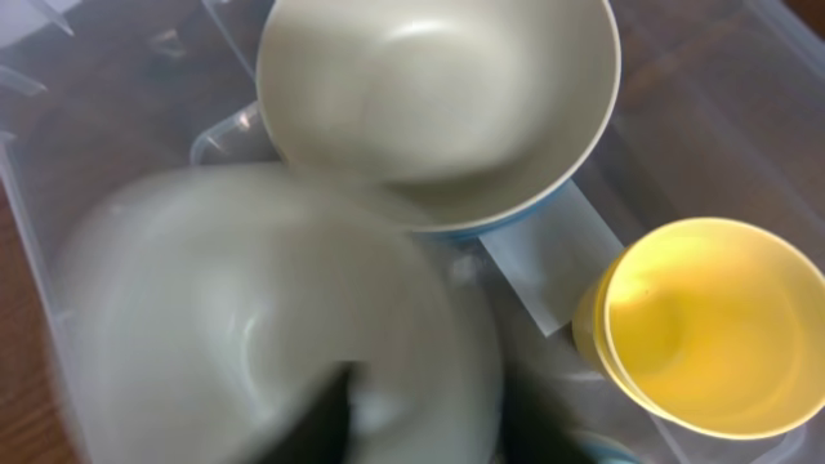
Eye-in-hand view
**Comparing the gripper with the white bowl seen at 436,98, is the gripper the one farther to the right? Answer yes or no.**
no

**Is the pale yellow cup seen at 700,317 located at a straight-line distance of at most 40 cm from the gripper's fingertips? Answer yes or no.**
yes

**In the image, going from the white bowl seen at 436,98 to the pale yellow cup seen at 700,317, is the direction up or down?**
down

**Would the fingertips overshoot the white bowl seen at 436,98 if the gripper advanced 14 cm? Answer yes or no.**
no

